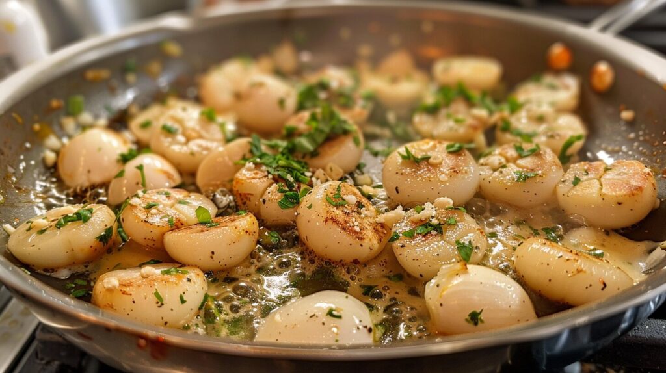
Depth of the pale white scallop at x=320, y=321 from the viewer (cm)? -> 28.7 centimeters or so.
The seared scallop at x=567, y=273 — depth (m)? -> It's 0.295 meters away.
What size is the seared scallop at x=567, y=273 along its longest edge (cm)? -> It's about 4.4 centimeters long.
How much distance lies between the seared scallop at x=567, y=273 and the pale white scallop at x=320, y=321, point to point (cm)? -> Around 9.1 centimeters, point to point.
